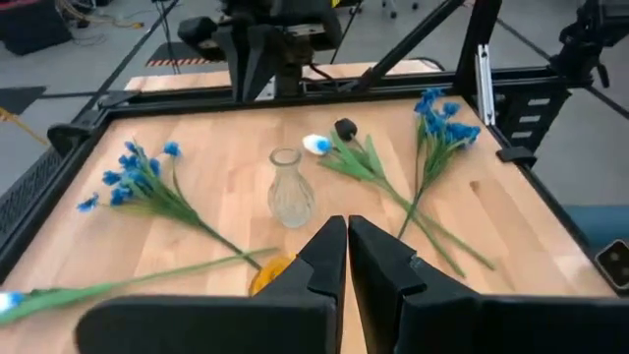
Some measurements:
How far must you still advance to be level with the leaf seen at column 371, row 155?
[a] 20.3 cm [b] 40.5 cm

[b] 40.5 cm

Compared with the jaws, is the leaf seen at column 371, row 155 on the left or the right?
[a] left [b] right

[b] right

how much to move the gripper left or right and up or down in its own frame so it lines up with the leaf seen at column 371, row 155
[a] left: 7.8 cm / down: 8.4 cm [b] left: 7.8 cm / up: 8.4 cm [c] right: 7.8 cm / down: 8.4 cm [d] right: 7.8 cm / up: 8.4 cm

[c] right: 7.8 cm / down: 8.4 cm

